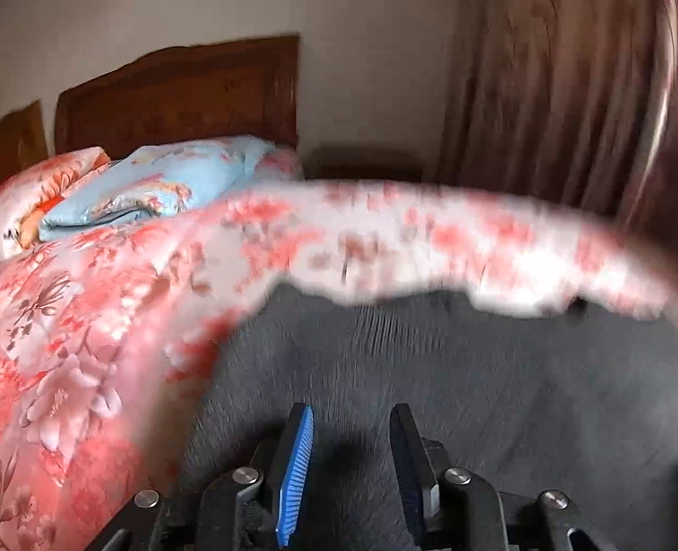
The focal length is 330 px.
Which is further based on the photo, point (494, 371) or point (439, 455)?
point (494, 371)

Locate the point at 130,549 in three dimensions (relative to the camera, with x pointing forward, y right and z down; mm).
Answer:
(40, -45, 53)

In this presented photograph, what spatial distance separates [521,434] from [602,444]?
5.2 centimetres

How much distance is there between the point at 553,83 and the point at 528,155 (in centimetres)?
25.7

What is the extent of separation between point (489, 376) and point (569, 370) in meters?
0.058

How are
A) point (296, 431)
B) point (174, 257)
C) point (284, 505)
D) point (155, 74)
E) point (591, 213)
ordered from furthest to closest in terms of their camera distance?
1. point (155, 74)
2. point (591, 213)
3. point (174, 257)
4. point (296, 431)
5. point (284, 505)

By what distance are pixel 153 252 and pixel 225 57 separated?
4.998 ft

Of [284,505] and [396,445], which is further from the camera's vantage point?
[396,445]

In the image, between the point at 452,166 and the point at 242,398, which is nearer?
the point at 242,398

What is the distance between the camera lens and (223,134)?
1.483 m

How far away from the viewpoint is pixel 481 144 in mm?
1163

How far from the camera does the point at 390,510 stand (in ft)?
0.313

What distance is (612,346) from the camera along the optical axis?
17.2 centimetres

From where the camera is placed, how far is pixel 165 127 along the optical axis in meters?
1.430

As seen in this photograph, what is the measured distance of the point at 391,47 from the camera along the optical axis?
1.345 metres

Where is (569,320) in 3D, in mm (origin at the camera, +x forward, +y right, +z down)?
(199, 169, 27)

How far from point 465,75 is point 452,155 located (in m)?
0.409

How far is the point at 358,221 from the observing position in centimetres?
35.0

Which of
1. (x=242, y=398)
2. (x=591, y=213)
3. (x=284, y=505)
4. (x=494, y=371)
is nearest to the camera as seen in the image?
(x=284, y=505)

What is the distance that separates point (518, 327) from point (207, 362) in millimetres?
197

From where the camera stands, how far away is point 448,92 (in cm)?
142.0

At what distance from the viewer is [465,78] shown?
4.018ft

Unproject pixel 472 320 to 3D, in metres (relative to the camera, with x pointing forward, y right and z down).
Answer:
(0.189, 0.081, 0.026)
